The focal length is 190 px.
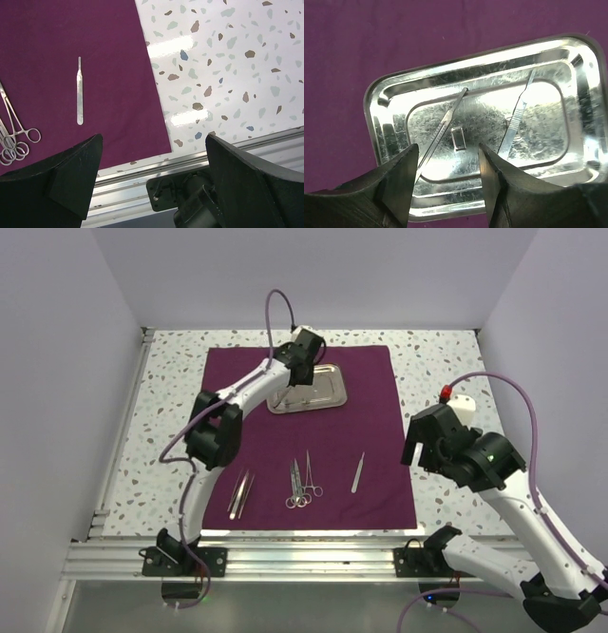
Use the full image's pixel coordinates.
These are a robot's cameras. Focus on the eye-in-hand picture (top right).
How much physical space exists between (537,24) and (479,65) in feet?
0.245

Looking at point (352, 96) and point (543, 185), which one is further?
point (352, 96)

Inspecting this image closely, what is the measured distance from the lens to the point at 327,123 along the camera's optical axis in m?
0.223

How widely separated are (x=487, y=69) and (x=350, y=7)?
172mm

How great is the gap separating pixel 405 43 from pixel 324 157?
171mm

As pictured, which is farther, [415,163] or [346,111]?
[346,111]

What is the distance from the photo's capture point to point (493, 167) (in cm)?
9.5

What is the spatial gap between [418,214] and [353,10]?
9.83 inches

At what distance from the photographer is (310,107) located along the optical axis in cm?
22.4

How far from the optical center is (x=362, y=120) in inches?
8.60

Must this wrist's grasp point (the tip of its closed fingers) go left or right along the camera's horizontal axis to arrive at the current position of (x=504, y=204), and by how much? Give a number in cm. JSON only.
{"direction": "right", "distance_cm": 2.6}

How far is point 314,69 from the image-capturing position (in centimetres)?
22.0

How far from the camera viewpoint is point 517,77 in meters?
0.201

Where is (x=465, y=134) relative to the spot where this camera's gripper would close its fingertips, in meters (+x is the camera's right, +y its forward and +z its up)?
(0.015, 0.061, 0.003)

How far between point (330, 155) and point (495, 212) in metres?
0.222

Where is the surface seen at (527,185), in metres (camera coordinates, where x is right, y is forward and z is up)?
(0.026, 0.070, -0.026)

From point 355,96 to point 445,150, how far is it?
12.4 centimetres

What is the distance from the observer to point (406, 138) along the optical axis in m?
0.215

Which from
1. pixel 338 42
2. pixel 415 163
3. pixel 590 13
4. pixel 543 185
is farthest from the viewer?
pixel 338 42

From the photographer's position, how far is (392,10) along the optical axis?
20.6 centimetres

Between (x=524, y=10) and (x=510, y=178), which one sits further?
(x=524, y=10)

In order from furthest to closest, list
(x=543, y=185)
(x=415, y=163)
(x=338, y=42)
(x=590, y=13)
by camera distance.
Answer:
1. (x=338, y=42)
2. (x=590, y=13)
3. (x=415, y=163)
4. (x=543, y=185)

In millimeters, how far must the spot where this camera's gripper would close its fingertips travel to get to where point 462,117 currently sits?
66

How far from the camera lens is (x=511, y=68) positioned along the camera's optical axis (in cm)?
20.0

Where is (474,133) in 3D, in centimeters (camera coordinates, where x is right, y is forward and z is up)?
(1.7, 20.8, -2.0)

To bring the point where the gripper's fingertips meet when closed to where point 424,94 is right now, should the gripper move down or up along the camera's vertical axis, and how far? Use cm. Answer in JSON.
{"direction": "up", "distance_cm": 4.8}

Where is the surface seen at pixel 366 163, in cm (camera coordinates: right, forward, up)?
(-11.2, 22.2, -5.7)
